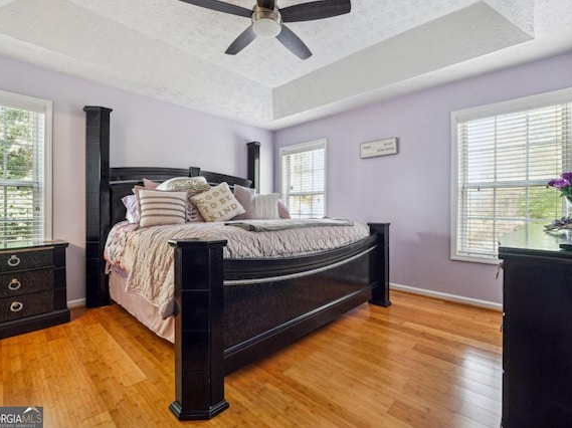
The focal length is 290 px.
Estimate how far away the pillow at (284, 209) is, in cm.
354.3
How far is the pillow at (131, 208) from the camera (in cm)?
284.6
